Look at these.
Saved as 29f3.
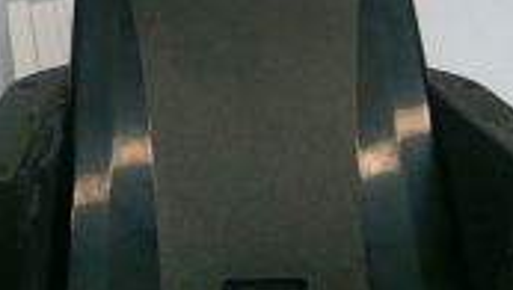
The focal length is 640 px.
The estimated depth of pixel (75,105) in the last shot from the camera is 8.0 centimetres.
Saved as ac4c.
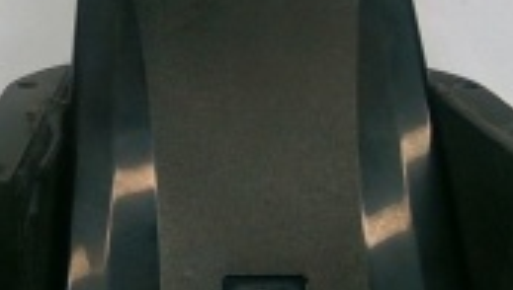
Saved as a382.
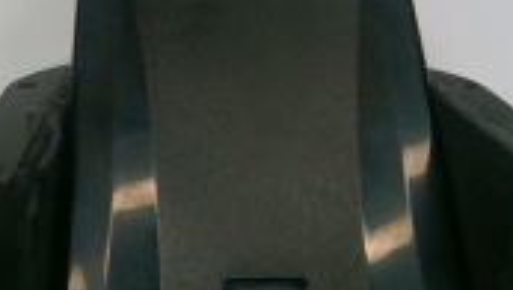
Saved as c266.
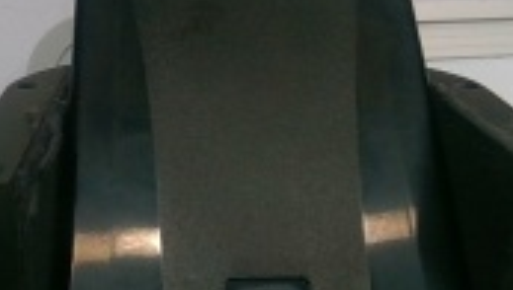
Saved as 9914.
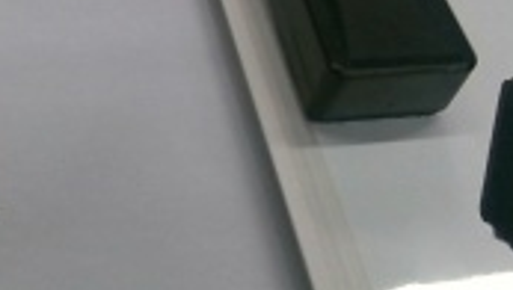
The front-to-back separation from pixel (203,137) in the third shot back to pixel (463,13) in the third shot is 5.5 centimetres.
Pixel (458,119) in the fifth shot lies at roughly 23.3 centimetres from the camera.
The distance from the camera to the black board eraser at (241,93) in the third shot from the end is 8.0 centimetres.
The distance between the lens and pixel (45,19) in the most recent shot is 22.6 centimetres.
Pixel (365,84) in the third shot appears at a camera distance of 8.3 centimetres.
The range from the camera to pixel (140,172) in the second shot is 7.6 centimetres.
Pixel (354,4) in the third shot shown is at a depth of 8.8 centimetres.
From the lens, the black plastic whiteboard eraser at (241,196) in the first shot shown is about 7.6 centimetres away.
